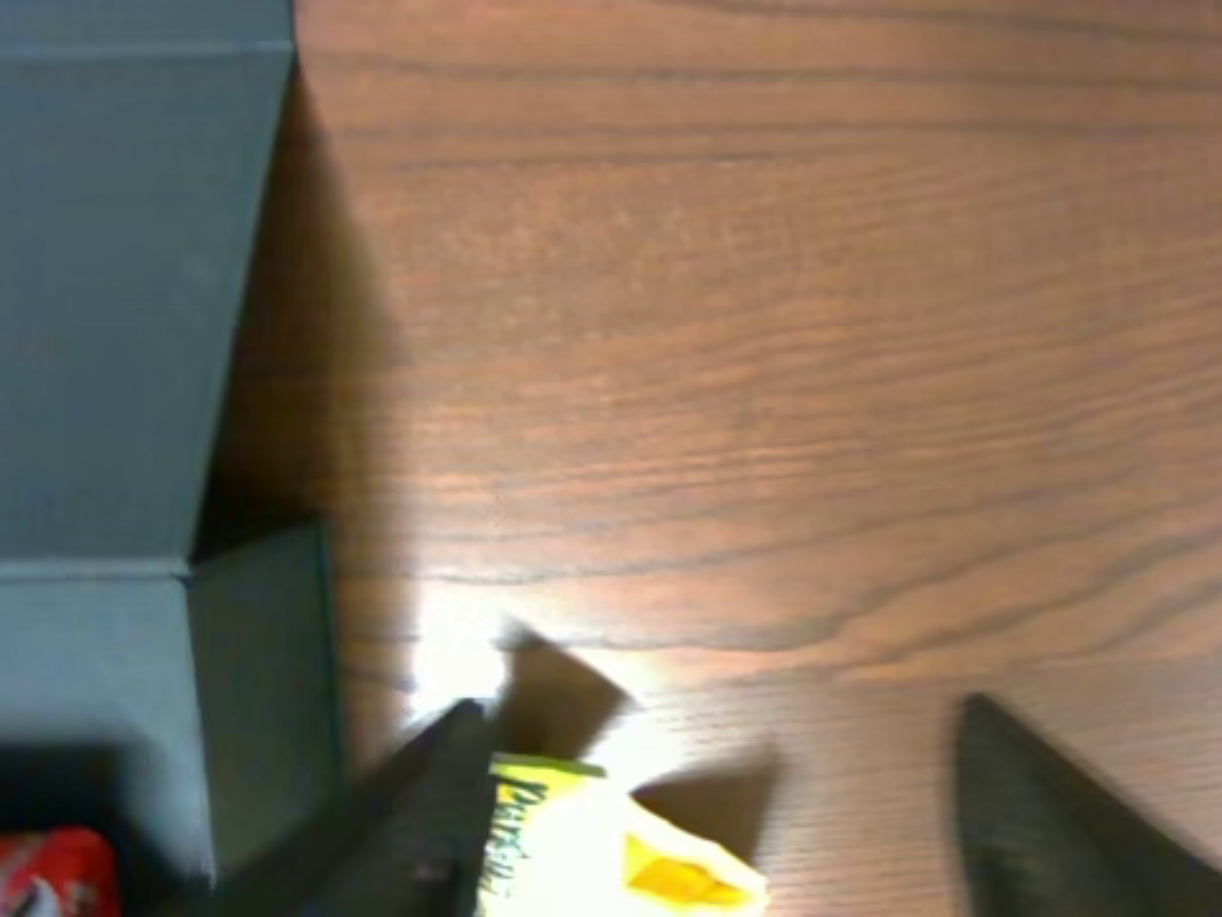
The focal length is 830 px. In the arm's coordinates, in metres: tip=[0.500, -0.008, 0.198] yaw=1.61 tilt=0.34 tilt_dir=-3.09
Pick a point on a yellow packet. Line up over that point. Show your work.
Yellow packet: pixel (584, 854)
Going straight down, the gripper lands at: (716, 501)
Offset right in the image ≈ -0.050 m
Offset up in the image ≈ -0.140 m
Image right, in the arm's axes = (cos(yaw), sin(yaw)) = (cos(1.61), sin(1.61)) = (-0.039, 0.999)
Image up, in the arm's axes = (-sin(yaw), cos(yaw)) = (-0.999, -0.039)
Move = offset right × image right + offset up × image up = -0.050 × (-0.039, 0.999) + (-0.140) × (-0.999, -0.039) = (0.142, -0.044) m
Target = tip + move = (0.500, -0.008) + (0.142, -0.044) = (0.642, -0.052) m
Length of the move = √(0.142² + (-0.044)²) = 0.149 m
Already lined up (within 0.02 m)? 0.149 ≥ 0.02, so no
